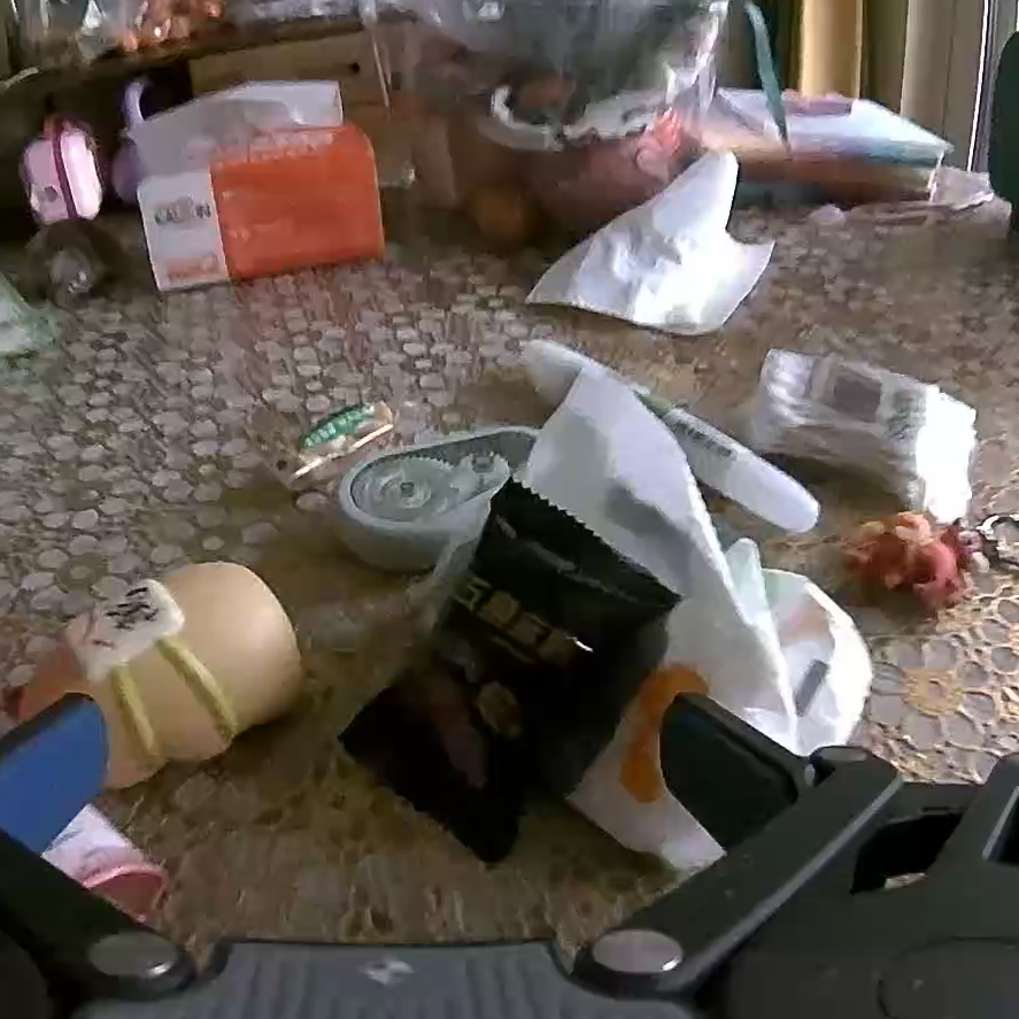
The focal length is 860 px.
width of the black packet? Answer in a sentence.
The width across the black packet works out to 49 mm.
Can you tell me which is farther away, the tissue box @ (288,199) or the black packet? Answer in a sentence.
As for the tissue box @ (288,199) and the black packet, the farther away is the tissue box.
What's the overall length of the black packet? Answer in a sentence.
Physically, the black packet is about 78 mm in length.
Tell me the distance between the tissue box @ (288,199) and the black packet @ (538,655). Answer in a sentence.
distance from the tissue box @ (288,199) to the black packet @ (538,655) is roughly 325 mm
